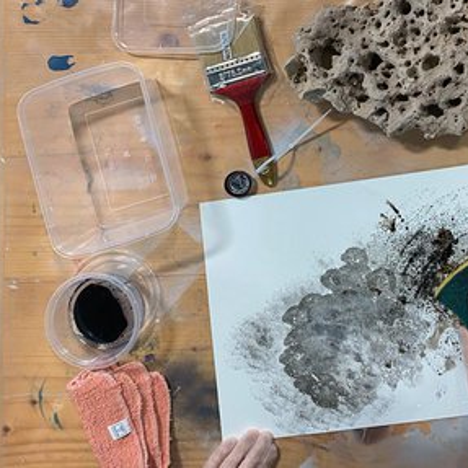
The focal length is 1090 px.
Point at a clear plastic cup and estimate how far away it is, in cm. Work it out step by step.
Pixel: (103, 310)
Opposite edges: (57, 354), (149, 268)
Span in pixels = sqrt((149 - 57)**2 + (354 - 268)**2) = 126 px
Physical span ~ 14.0 cm
Depth = focal length * physical span / span in pixels = 1090 * 14.0 / 126 = 121.1 cm
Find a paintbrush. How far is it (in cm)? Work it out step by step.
Pixel: (243, 85)
Opposite edges: (238, 18), (268, 185)
Span in pixels = sqrt((268 - 238)**2 + (185 - 18)**2) = 170 px
Physical span ~ 18.6 cm
Depth = focal length * physical span / span in pixels = 1090 * 18.6 / 170 = 119.3 cm
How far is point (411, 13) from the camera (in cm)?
117.9
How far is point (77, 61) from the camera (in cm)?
122.2
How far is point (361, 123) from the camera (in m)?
1.223
